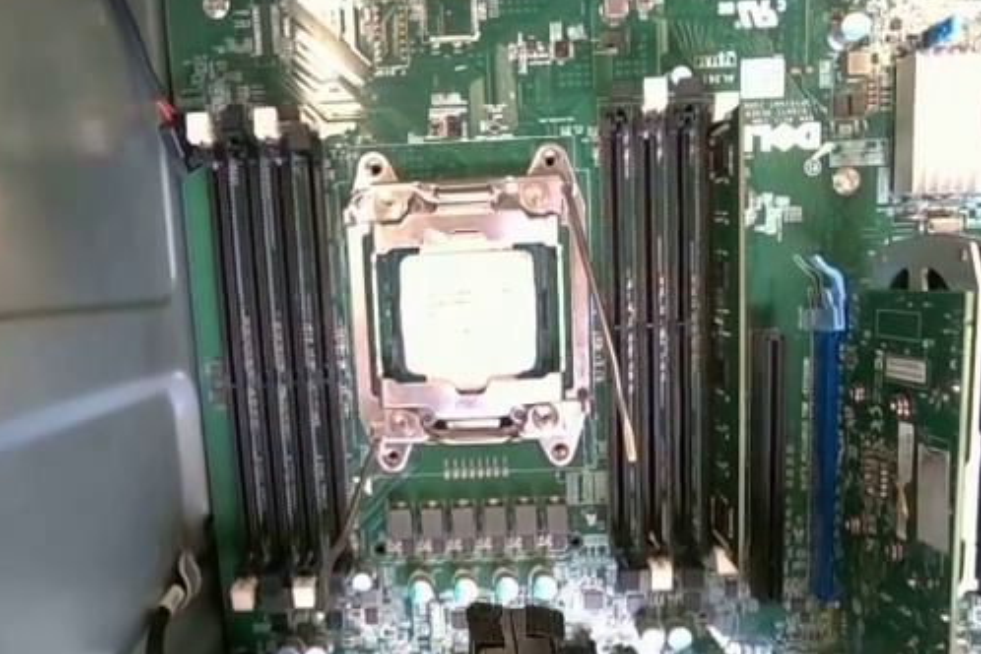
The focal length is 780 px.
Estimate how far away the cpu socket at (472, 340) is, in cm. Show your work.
True span ≈ 8.3 cm
Endpoints: (464, 182), (478, 442)
Span in pixels = √((478 - 464)² + (442 - 182)²) = 260 px
Depth = focal length × true span / span in pixels = 780 × 8.3 / 260 = 24.9 cm
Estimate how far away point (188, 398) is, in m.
0.257
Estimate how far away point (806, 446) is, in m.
0.257
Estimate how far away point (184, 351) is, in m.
0.254
